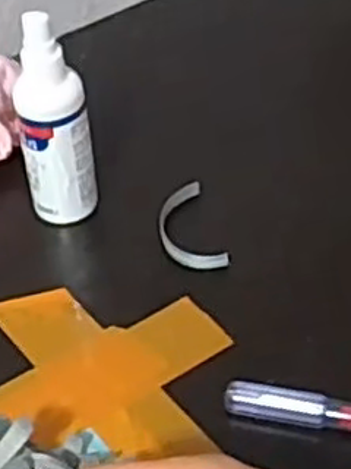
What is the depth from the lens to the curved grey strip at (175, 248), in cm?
55.1
